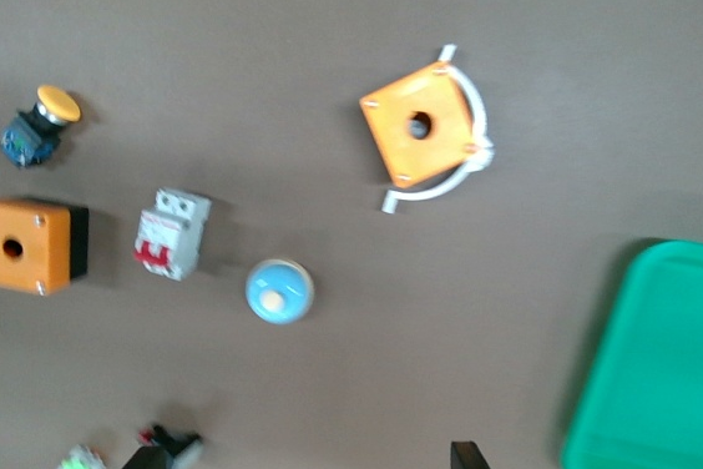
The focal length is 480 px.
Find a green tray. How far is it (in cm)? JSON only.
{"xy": [652, 437], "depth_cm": 49.4}
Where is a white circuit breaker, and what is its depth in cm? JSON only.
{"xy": [172, 227], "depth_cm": 42.6}
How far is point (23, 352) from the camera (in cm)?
55.0
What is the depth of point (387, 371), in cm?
50.8
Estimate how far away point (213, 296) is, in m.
0.507
